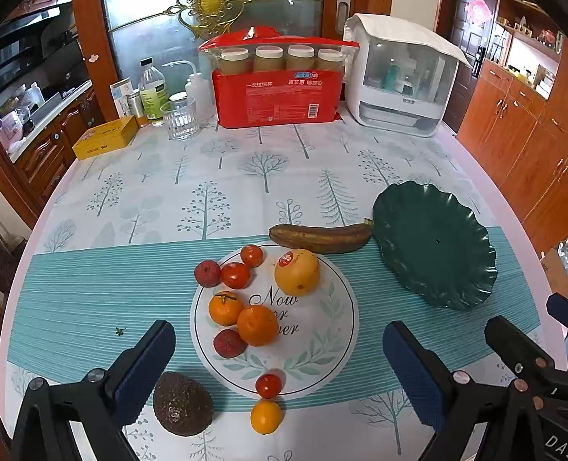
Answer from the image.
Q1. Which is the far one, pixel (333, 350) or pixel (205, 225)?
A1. Pixel (205, 225)

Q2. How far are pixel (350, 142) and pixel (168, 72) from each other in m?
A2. Roughly 0.50 meters

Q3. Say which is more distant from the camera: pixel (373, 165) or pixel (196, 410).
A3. Pixel (373, 165)

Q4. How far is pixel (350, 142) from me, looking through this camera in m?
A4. Roughly 0.52 meters

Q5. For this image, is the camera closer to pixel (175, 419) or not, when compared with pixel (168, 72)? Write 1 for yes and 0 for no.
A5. 1

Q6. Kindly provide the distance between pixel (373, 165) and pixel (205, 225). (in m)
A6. Roughly 0.34 meters

